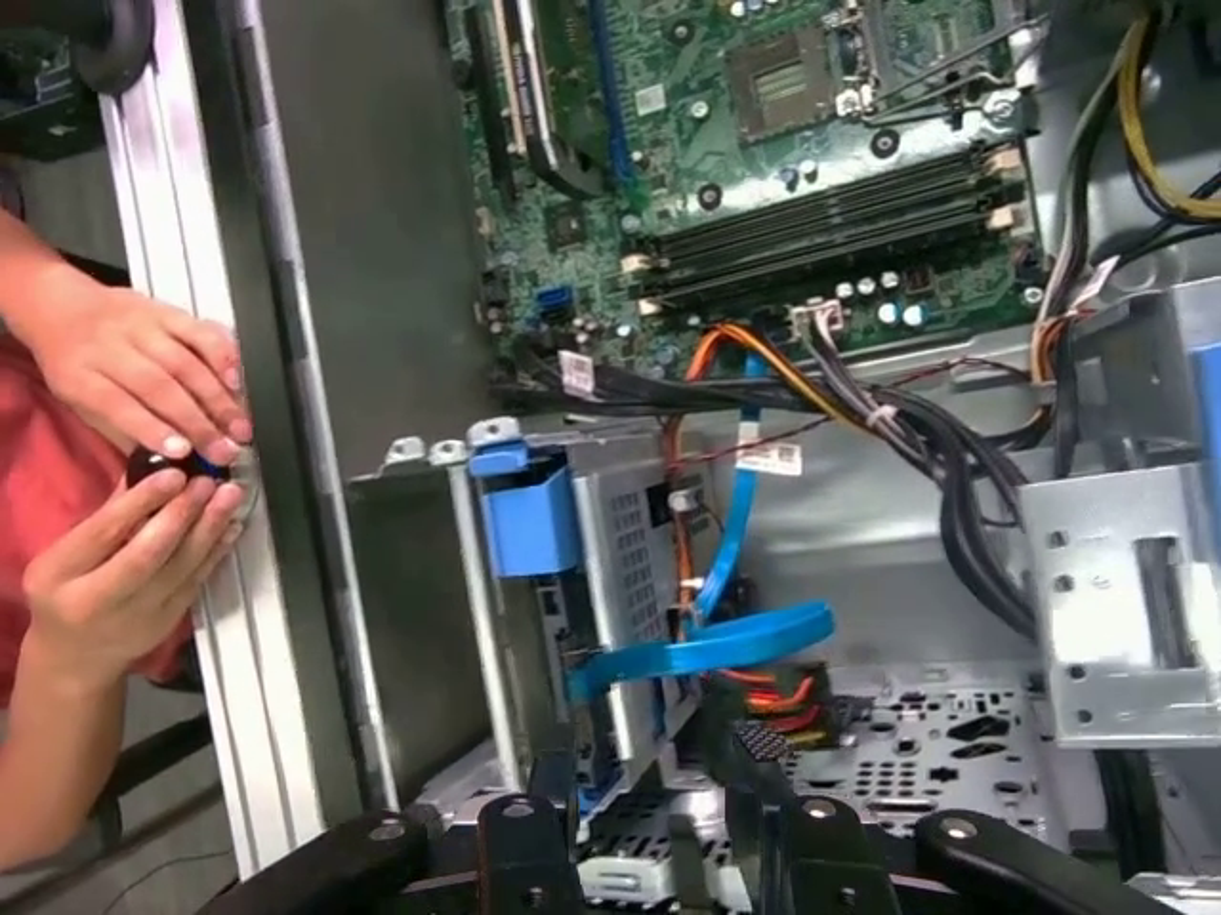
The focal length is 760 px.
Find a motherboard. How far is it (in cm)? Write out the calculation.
Pixel: (693, 162)
Opposite edges: (475, 188), (1025, 188)
Size in pixels = 1025 - 475 = 550 px
Actual size ≈ 25.0 cm
Depth = focal length · actual size / size in pixels = 760 · 25.0 / 550 = 34.5 cm
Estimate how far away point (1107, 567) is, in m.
0.164
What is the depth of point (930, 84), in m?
0.298
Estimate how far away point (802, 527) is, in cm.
35.1
